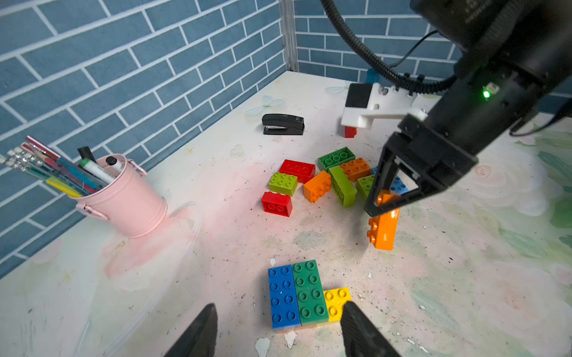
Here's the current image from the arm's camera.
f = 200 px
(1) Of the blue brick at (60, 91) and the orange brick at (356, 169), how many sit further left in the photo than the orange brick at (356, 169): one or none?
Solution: one
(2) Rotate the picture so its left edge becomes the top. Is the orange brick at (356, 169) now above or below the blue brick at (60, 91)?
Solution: below
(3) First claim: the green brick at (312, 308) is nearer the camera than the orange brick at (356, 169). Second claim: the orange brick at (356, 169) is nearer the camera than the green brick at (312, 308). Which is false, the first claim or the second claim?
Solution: the second claim
